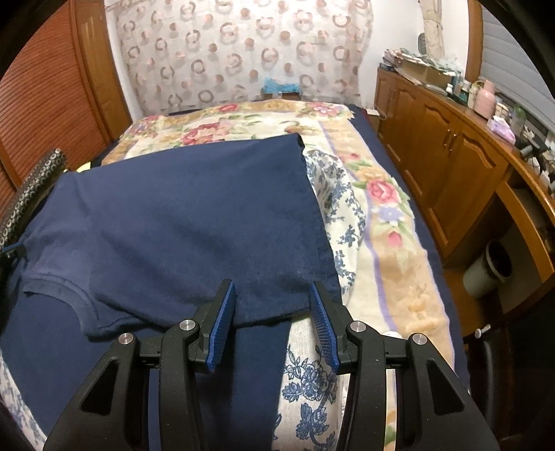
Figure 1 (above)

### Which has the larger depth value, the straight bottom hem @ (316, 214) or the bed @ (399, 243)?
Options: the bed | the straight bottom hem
the bed

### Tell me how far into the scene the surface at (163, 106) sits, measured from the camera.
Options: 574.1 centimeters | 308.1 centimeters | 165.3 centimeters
165.3 centimeters

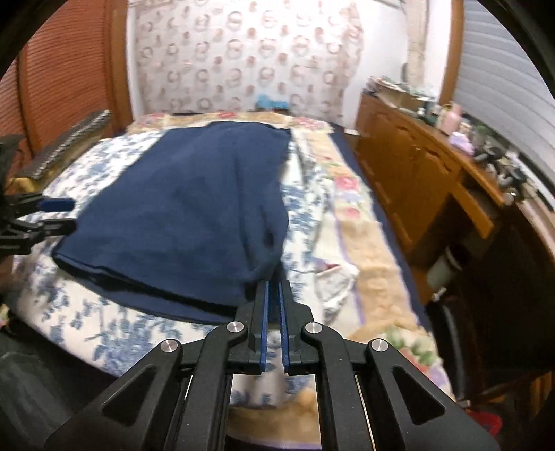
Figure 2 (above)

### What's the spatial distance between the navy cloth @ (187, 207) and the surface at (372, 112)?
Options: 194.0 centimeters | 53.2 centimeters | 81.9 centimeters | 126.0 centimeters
194.0 centimeters

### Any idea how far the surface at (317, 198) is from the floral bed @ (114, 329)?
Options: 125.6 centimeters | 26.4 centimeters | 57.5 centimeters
57.5 centimeters

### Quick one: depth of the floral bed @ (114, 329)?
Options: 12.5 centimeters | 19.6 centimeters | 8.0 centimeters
12.5 centimeters

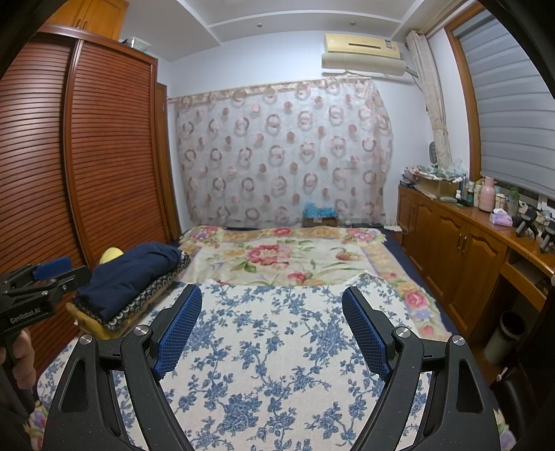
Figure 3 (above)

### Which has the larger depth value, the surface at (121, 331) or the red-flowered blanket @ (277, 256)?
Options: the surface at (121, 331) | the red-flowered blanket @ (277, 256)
the red-flowered blanket @ (277, 256)

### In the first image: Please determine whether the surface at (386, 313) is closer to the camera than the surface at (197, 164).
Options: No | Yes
No

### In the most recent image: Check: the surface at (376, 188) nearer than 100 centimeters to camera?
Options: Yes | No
No

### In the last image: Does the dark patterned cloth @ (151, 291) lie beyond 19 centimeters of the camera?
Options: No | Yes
Yes

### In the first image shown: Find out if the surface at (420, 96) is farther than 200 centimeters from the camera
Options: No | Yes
No

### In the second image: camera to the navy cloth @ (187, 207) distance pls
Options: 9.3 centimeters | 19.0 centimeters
19.0 centimeters

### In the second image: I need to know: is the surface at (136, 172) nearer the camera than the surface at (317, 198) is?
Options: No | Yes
Yes

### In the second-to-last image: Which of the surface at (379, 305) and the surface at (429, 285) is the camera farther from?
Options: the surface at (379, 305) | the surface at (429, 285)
the surface at (429, 285)

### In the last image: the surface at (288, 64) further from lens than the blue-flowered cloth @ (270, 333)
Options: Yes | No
Yes

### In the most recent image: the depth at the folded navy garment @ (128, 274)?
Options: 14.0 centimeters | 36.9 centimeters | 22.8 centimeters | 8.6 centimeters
36.9 centimeters

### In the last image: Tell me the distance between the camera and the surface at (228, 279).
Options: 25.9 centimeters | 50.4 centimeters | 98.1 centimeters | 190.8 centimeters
98.1 centimeters

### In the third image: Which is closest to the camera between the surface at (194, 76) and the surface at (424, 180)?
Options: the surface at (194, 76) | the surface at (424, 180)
the surface at (424, 180)

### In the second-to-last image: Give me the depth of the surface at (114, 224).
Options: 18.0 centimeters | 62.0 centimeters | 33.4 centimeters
18.0 centimeters

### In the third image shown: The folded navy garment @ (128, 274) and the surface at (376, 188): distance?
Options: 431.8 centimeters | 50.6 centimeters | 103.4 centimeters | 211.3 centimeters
211.3 centimeters

